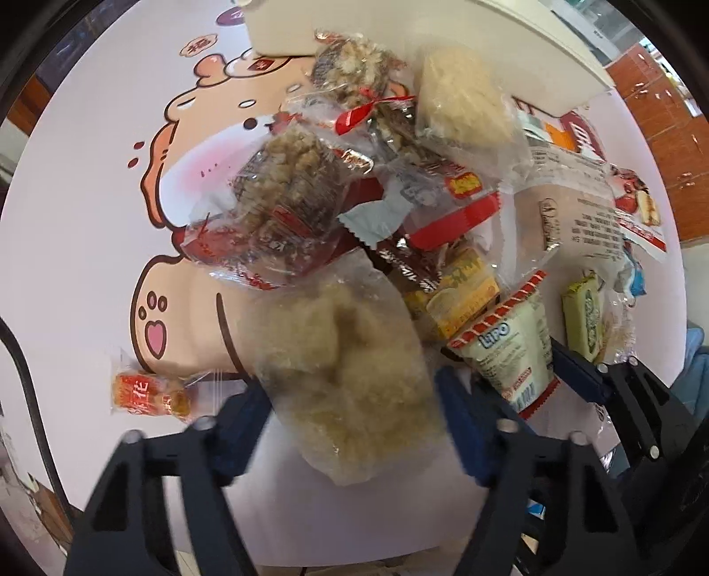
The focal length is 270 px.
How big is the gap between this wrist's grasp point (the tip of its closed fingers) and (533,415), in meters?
0.120

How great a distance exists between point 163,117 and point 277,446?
0.206 meters

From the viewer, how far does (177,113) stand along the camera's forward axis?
4.52 inches

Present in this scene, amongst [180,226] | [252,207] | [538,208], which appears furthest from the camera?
[538,208]

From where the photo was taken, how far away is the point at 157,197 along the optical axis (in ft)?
0.363

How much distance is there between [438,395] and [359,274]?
0.055m

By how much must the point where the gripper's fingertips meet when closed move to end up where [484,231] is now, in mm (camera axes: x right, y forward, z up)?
(73, 4, 73)

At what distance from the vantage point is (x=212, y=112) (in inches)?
4.65

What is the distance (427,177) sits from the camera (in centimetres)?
9.8

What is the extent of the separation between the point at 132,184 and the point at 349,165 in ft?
0.420

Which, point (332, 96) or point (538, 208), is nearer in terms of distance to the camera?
point (332, 96)

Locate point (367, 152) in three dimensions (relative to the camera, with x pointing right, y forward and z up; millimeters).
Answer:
(6, 95, 58)

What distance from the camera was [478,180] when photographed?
0.102 m

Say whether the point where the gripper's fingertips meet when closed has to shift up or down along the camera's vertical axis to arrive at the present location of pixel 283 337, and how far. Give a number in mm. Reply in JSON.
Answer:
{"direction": "up", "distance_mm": 22}

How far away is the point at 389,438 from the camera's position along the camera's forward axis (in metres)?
0.092

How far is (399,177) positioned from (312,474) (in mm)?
139

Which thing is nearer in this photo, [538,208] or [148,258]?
[148,258]

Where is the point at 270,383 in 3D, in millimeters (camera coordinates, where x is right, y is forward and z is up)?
(-30, 93, -30)

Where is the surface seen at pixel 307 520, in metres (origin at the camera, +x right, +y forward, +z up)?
(-0.024, 0.110, -0.118)

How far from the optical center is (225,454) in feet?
0.205

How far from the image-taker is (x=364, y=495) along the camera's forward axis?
0.115 m

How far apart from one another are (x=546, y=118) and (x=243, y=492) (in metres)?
0.352

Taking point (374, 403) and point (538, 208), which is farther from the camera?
point (538, 208)

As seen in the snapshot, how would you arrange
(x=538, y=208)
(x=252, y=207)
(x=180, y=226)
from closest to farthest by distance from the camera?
(x=252, y=207) → (x=180, y=226) → (x=538, y=208)

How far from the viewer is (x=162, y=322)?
10.8 centimetres

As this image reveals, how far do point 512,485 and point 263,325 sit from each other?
0.315ft

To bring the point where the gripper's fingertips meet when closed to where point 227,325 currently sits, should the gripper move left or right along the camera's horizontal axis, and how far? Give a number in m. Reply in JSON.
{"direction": "left", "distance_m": 0.056}
